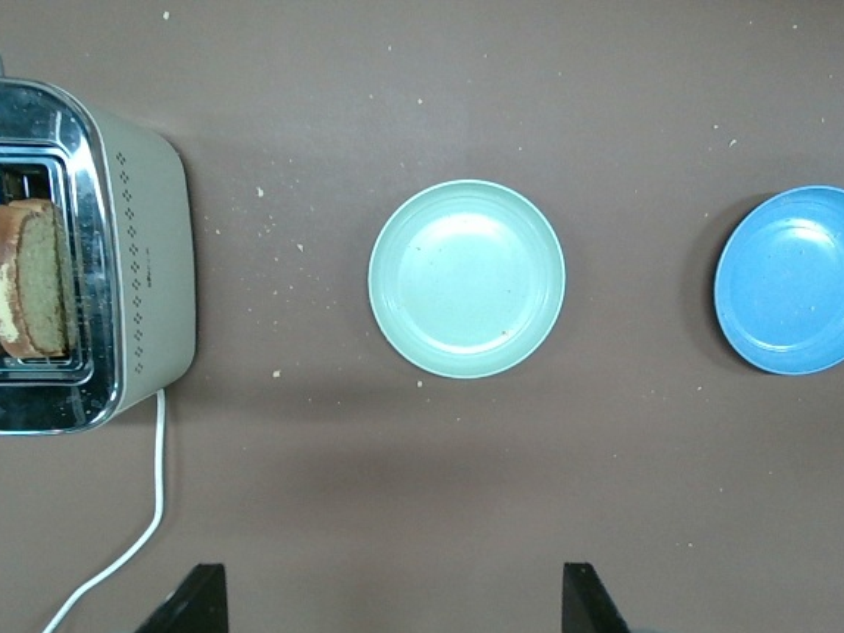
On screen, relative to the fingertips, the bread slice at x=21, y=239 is higher.
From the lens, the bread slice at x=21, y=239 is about 14.1in away.
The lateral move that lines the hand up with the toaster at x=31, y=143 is 10.2in to the left.
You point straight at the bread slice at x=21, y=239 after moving 9.8in to the left and 4.8in up.
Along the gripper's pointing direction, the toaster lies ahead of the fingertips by 9.1in.
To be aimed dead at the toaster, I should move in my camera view up.
